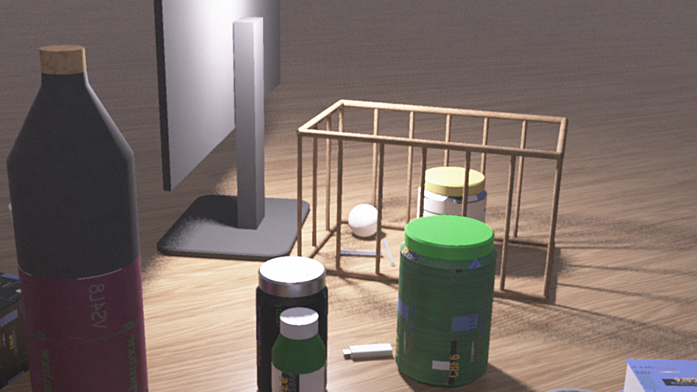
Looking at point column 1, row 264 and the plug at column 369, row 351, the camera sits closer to the plug at column 369, row 351.
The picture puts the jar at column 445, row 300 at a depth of 71.7 cm.
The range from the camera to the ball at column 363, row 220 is 108.2 cm.
